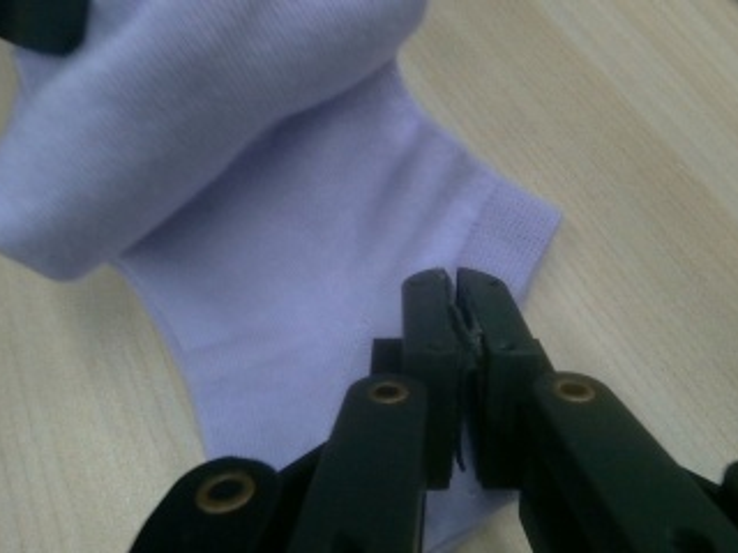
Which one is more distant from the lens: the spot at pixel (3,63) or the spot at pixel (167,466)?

The spot at pixel (3,63).

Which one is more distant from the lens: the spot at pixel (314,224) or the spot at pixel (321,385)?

The spot at pixel (314,224).

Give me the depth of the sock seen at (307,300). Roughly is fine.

12 cm.

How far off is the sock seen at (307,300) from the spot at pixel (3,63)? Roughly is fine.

13 cm.

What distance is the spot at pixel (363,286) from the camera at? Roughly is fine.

11 cm.

